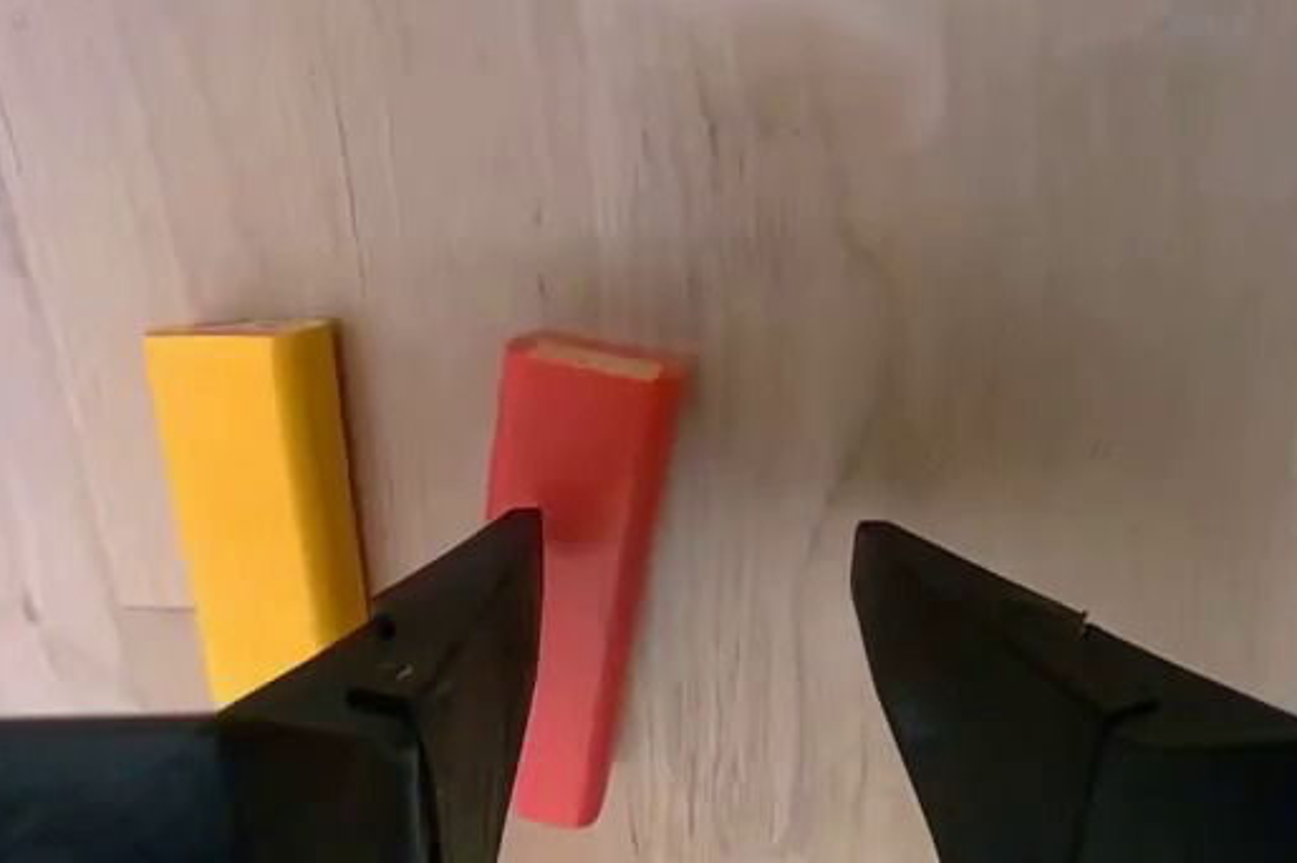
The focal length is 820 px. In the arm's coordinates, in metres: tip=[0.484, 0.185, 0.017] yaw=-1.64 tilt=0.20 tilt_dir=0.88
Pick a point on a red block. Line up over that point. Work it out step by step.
Red block: at (579, 561)
Going straight down, the gripper lands at: (729, 515)
Offset right in the image ≈ -0.021 m
Offset up in the image ≈ -0.003 m
Image right, in the arm's axes = (cos(yaw), sin(yaw)) = (cos(-1.64), sin(-1.64)) = (-0.069, -0.998)
Image up, in the arm's axes = (-sin(yaw), cos(yaw)) = (0.998, -0.069)
Move = offset right * image right + offset up * image up = -0.021 * (-0.069, -0.998) + (-0.003) * (0.998, -0.069) = (-0.002, 0.021) m
Target = tip + move = (0.484, 0.185) + (-0.002, 0.021) = (0.482, 0.206) m
Length of the move = sqrt((-0.002)^2 + 0.021^2) = 0.021 m
Already lined up (within 0.02 m)? 0.021 >= 0.02, so no
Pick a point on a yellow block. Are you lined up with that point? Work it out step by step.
Yellow block: at (276, 500)
Going straight down, the gripper lands at: (729, 515)
Offset right in the image ≈ -0.065 m
Offset up in the image ≈ 0.004 m
Image right, in the arm's axes = (cos(yaw), sin(yaw)) = (cos(-1.64), sin(-1.64)) = (-0.069, -0.998)
Image up, in the arm's axes = (-sin(yaw), cos(yaw)) = (0.998, -0.069)
Move = offset right * image right + offset up * image up = -0.065 * (-0.069, -0.998) + 0.004 * (0.998, -0.069) = (0.008, 0.065) m
Target = tip + move = (0.484, 0.185) + (0.008, 0.065) = (0.492, 0.250) m
Length of the move = sqrt(0.008^2 + 0.065^2) = 0.065 m
Lined up (within 0.02 m)? 0.065 >= 0.02, so no
